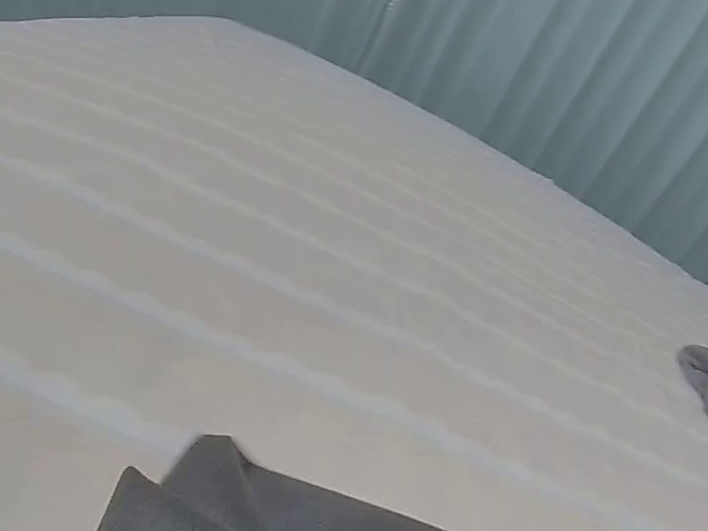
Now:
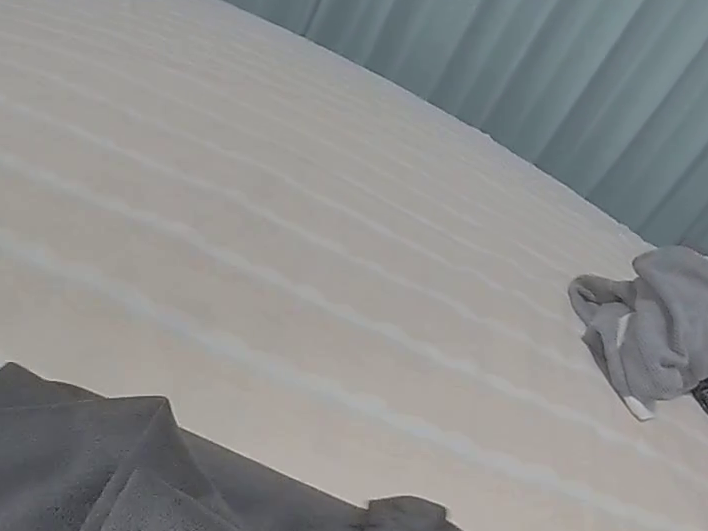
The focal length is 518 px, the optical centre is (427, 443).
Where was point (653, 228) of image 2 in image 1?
[697, 261]
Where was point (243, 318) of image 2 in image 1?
[515, 440]
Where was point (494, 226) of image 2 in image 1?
[607, 295]
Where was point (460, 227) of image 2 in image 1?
[590, 303]
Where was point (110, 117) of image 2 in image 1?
[297, 204]
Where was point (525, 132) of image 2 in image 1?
[574, 166]
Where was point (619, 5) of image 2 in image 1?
[666, 45]
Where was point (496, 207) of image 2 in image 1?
[598, 270]
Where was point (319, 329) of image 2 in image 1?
[563, 442]
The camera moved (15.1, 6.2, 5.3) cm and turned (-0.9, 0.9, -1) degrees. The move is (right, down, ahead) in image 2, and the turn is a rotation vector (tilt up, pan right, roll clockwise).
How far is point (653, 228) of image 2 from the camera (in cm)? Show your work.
Same point in image 1: (697, 261)
Lens distortion: too large to triangulate
Depth by eye ≈ 153.6 cm
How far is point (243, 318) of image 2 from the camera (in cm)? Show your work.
Same point in image 1: (515, 440)
Lens distortion: too large to triangulate
Depth by eye ≈ 27.1 cm
